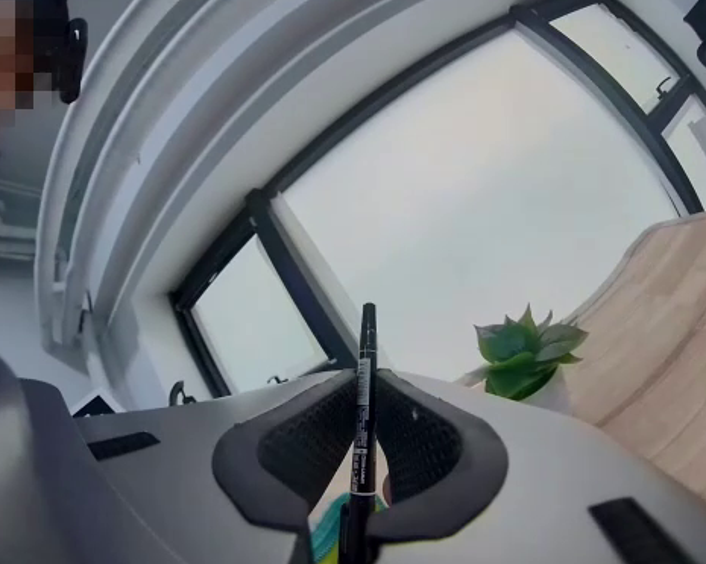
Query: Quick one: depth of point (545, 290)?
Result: 28.5 inches
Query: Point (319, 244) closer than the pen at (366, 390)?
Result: no
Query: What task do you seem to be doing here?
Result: Picking up or moving a pen
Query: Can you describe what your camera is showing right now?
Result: A slim black pen or marker stands between the dark jaws of my gripper, with a bit of teal and yellow behind them at the bottom. Beyond a pale surface there is a green leafy plant and a wood-look surface on the right. Large dark-framed windows fill the background, with white pipes or beams along the upper left.
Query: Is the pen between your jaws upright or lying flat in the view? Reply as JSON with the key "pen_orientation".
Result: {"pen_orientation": "upright"}
